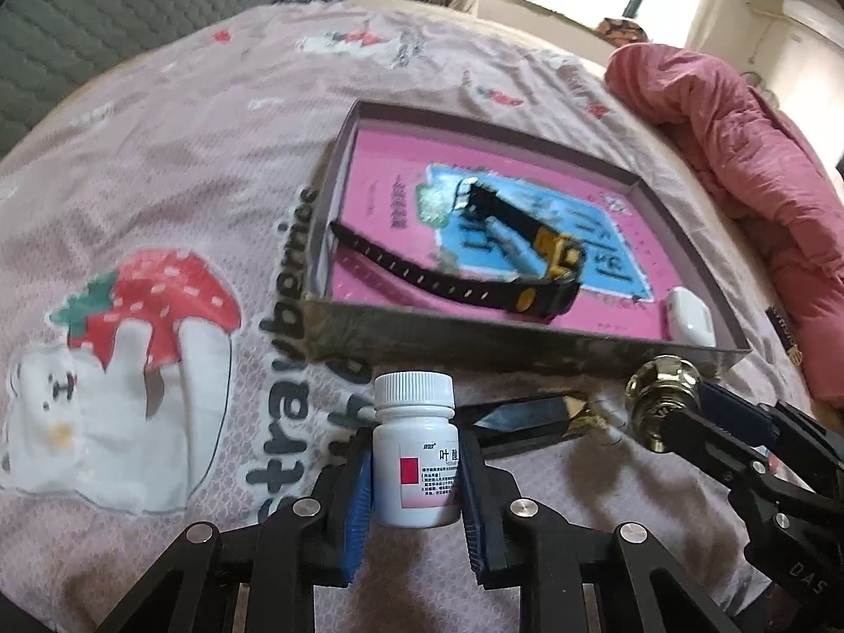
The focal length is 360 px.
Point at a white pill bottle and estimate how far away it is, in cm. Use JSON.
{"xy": [412, 406], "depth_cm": 10.4}
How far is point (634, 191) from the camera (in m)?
0.315
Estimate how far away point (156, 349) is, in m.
0.125
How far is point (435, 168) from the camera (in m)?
0.252
